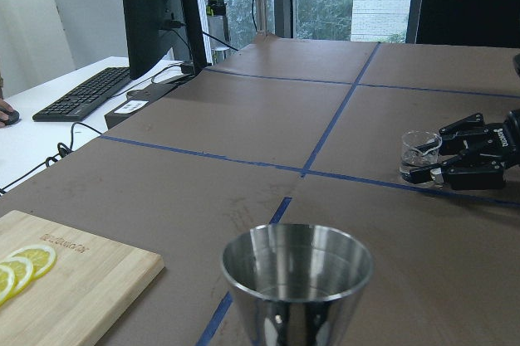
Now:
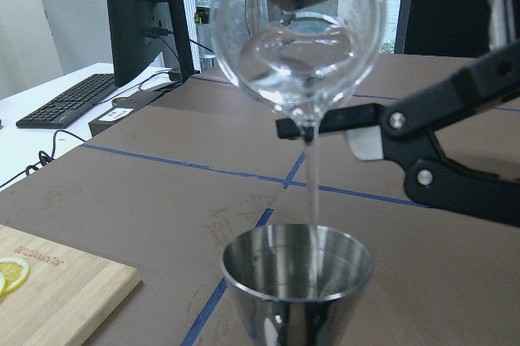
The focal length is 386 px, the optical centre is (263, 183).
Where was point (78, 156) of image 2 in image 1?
[96, 147]
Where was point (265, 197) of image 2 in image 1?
[283, 186]
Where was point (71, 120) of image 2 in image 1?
[87, 113]
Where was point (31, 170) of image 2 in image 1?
[50, 162]
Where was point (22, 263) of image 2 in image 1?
[49, 250]
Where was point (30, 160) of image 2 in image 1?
[49, 152]
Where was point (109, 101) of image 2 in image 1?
[123, 94]
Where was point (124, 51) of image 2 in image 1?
[139, 44]
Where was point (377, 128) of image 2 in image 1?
moved
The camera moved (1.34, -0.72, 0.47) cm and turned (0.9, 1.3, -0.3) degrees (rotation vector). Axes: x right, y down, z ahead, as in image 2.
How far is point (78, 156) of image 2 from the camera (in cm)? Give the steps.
Match in image 1: (96, 147)
Lens distortion: small
With the camera's turn undone = (96, 147) rotated by (-0.9, -1.3, 0.3) degrees = (86, 152)
Shift in x = 86 - 78 = 8 px, too small to triangulate
Estimated depth ~ 66.4 cm
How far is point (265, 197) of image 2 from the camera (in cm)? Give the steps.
Match in image 1: (283, 186)
Lens distortion: small
With the camera's turn undone = (283, 186) rotated by (-0.9, -1.3, 0.3) degrees = (274, 192)
Shift in x = 274 - 265 = 9 px, too small to triangulate
Estimated depth ~ 54.1 cm
